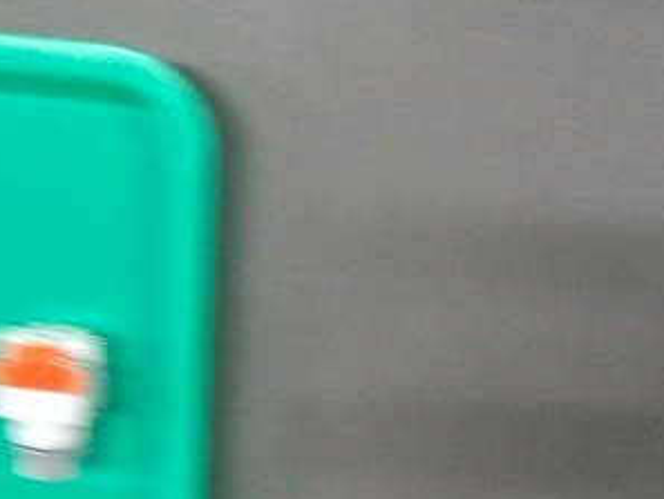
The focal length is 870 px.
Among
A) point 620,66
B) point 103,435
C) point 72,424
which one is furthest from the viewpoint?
point 103,435

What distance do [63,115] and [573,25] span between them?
0.211m

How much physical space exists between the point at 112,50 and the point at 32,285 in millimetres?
114

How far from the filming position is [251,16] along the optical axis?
35.6 centimetres

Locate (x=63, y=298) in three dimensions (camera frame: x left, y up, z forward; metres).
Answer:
(0.117, -0.022, 0.389)

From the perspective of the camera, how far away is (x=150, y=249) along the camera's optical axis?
380 mm

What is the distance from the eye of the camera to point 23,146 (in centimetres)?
37.5

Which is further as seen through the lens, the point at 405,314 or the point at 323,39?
the point at 405,314

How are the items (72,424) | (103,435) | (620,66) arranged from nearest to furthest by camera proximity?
1. (620,66)
2. (72,424)
3. (103,435)

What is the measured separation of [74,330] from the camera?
388 millimetres

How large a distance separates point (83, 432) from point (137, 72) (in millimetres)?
163

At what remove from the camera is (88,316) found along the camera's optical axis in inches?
15.34

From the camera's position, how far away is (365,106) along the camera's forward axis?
1.181ft

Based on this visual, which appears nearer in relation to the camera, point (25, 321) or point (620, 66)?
point (620, 66)

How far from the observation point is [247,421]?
15.57 inches

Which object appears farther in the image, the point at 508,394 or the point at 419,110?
the point at 508,394

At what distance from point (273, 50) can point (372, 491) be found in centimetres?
20.1

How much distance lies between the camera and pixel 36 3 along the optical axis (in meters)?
0.363

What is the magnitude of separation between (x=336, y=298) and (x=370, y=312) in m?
0.016

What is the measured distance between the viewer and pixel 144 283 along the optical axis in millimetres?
383

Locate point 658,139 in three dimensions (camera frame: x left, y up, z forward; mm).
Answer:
(-135, 45, 352)

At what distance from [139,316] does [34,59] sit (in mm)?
114

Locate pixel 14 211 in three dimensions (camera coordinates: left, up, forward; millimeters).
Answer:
(135, 16, 382)
